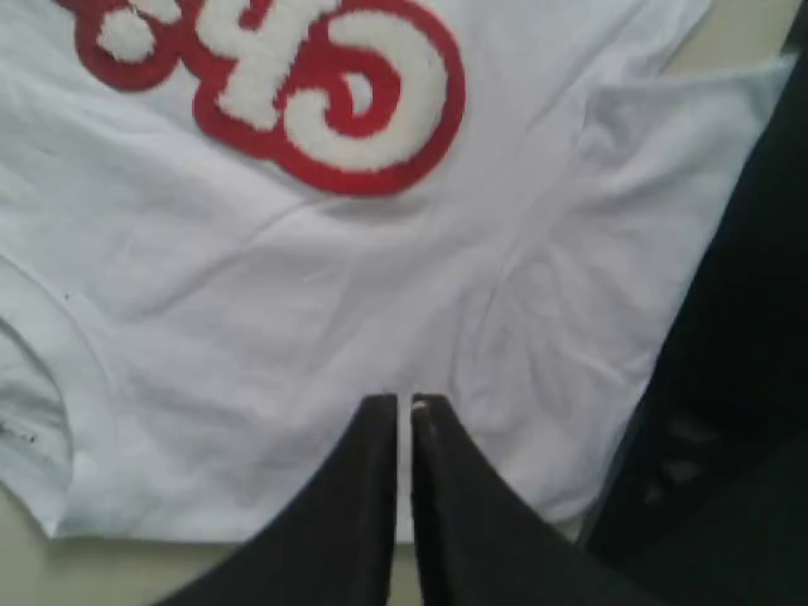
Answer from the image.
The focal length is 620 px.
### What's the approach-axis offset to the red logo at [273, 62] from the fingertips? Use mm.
163 millimetres

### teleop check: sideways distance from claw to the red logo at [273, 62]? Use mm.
left 53 millimetres

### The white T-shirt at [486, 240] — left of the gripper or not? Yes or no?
no

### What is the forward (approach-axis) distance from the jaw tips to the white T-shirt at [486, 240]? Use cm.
15.4 centimetres

